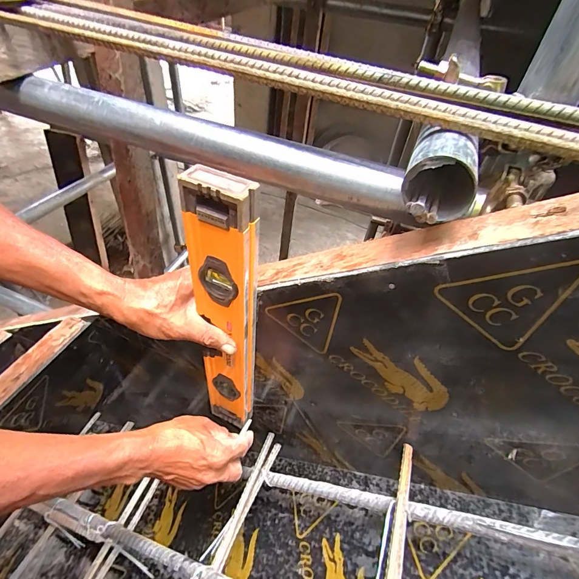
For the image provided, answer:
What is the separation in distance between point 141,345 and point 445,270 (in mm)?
471

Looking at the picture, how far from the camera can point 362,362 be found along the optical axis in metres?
0.348

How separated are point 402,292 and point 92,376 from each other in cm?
58.0

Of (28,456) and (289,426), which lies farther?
(289,426)

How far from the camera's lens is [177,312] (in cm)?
35.3

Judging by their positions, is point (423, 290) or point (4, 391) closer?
point (423, 290)

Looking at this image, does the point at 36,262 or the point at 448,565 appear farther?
the point at 448,565

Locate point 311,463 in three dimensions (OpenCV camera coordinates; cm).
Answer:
(3.6, 28.5, 55.6)

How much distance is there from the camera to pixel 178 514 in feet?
1.969

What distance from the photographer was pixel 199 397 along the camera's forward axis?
58.6 centimetres

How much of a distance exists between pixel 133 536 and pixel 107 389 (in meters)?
0.277

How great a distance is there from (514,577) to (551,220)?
372 mm

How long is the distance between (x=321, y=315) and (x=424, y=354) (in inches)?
3.89

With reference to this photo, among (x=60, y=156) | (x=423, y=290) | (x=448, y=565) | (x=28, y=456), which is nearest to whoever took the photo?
(x=423, y=290)

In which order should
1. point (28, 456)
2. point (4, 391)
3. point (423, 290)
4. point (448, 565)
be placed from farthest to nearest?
point (4, 391) > point (448, 565) > point (28, 456) > point (423, 290)

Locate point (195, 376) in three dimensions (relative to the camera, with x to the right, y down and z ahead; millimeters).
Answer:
(-152, 140, 544)

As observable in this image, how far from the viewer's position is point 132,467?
356 mm

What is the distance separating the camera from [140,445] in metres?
0.362

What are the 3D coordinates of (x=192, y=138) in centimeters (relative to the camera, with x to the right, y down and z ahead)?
(-9.9, -15.5, 34.7)

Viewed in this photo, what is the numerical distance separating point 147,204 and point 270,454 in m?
0.454

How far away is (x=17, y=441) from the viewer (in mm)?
309

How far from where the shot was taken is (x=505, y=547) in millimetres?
370

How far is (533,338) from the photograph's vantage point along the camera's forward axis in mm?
251
